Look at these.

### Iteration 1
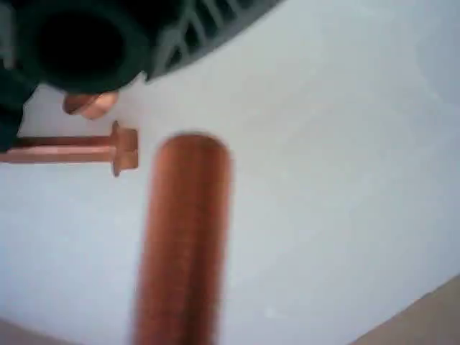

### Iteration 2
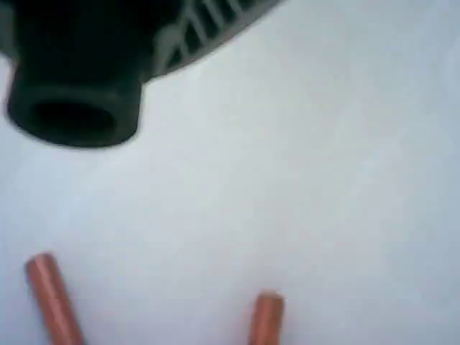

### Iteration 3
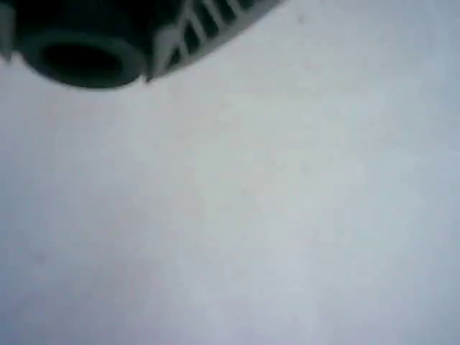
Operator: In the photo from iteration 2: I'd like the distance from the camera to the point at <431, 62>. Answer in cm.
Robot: 23.7 centimetres
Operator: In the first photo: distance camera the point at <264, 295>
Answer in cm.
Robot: 18.1 centimetres
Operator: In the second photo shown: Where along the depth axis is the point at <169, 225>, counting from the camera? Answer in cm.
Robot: 26.0 centimetres
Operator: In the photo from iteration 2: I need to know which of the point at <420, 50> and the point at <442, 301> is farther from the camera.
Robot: The point at <442, 301>
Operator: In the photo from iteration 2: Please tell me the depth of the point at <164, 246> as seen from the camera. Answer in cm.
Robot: 26.3 centimetres
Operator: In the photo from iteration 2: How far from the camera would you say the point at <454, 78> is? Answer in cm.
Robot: 24.0 centimetres
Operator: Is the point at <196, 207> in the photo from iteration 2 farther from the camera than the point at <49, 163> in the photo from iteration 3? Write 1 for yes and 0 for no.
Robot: 1
